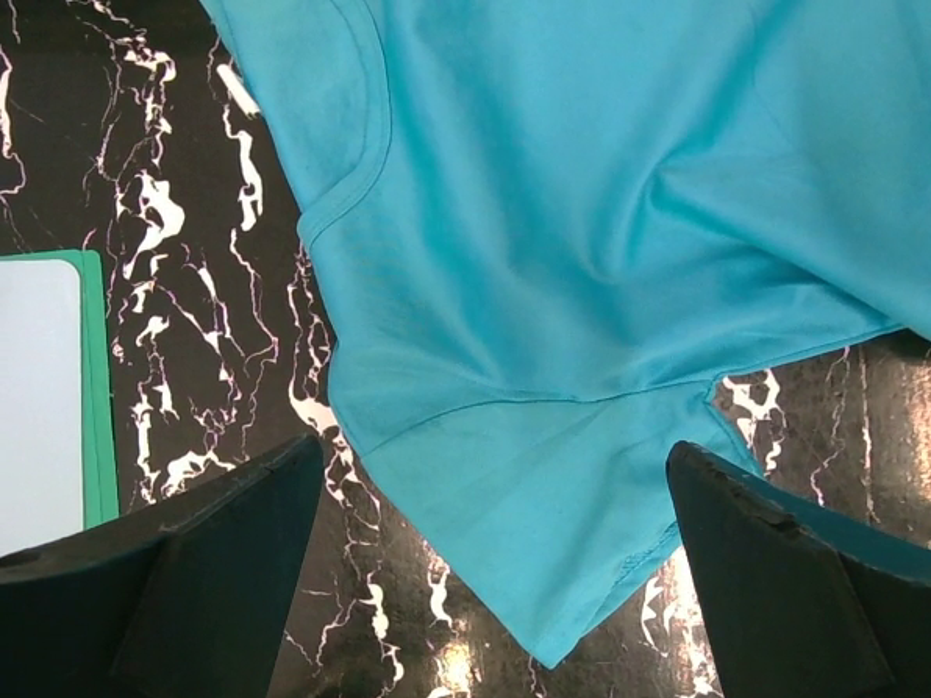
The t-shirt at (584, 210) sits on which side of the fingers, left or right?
right

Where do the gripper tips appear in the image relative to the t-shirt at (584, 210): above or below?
below

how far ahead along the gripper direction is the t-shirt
16.9 cm

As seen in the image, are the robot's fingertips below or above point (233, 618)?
above

